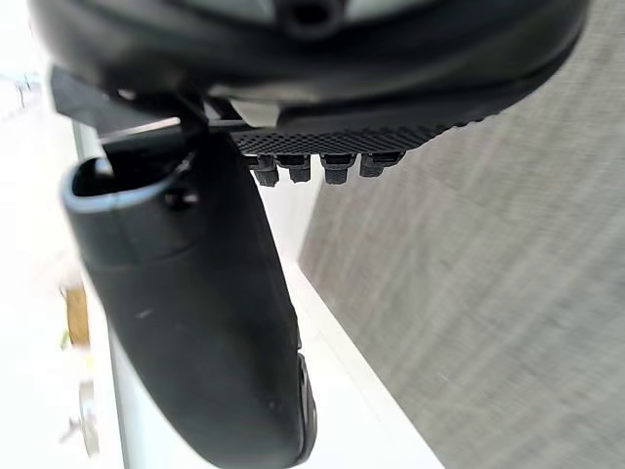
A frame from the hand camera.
Input: Who's closer to the camera, the spot at pixel (355, 351) or the spot at pixel (245, 169)?
Output: The spot at pixel (245, 169)
Input: I want to know how far the spot at pixel (130, 36) is from the spot at pixel (560, 322). [inches]
Output: 27.8 inches
Input: Between the spot at pixel (568, 219) and the spot at pixel (268, 54), which is further from where the shot was taken?
Output: The spot at pixel (568, 219)
Input: Depth to the spot at pixel (130, 36), please. [inches]
Output: 1.7 inches
Input: What depth does the camera see the spot at pixel (280, 379) at in inches?
Output: 2.6 inches
Input: What's the depth to the spot at pixel (560, 322) in inches?
Output: 21.0 inches
Input: I'm wondering how far the spot at pixel (268, 54) is from the spot at pixel (280, 379). [inches]
Output: 2.5 inches
